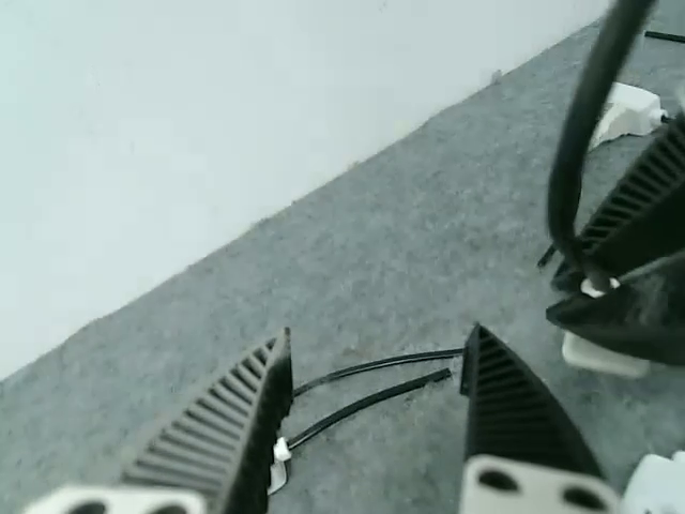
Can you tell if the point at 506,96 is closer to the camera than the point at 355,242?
no
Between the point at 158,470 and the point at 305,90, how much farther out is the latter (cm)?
38
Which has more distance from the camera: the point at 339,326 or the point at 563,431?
point at 339,326
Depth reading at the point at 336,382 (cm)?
30
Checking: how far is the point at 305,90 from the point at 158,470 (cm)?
43
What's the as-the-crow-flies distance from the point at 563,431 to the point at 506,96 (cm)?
48
